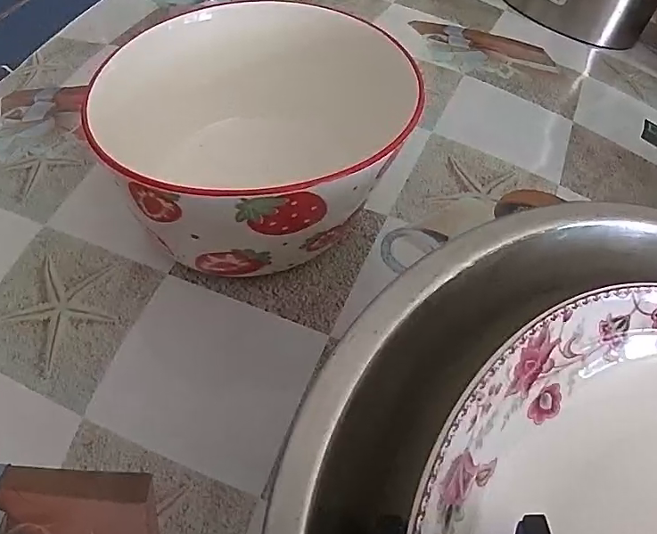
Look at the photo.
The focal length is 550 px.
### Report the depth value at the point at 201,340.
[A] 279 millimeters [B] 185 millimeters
[B]

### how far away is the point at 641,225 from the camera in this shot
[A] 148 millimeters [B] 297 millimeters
[A]

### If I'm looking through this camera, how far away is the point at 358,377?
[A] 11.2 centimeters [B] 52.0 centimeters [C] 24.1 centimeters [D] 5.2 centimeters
[A]

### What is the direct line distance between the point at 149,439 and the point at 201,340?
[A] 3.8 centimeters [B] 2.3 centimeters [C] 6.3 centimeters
[A]

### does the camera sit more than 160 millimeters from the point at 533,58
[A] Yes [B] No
[A]

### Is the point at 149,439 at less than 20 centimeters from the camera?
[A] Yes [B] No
[A]

